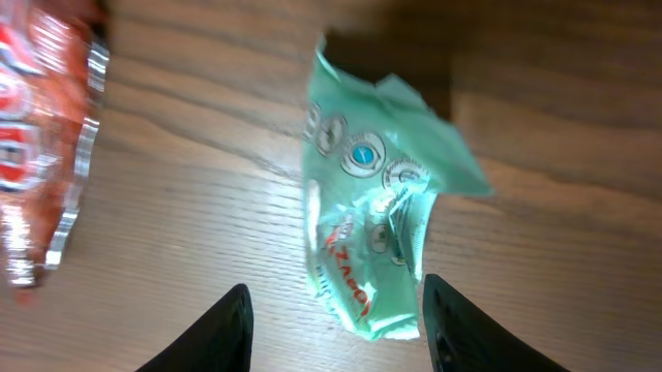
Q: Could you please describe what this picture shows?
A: A crumpled green packet with red lettering lies on a brown wood-grain surface between two dark gripper fingertips, with part of a shiny reddish wrapper at the left.
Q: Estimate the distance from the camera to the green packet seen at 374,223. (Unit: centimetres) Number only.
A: 11.5
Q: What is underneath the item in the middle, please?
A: A wood-grain surface.
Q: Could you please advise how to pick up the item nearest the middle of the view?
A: Please grip it gently by its sides so that it isn't crushed or torn.
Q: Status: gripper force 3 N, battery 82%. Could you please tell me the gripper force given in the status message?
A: It is 3 N.
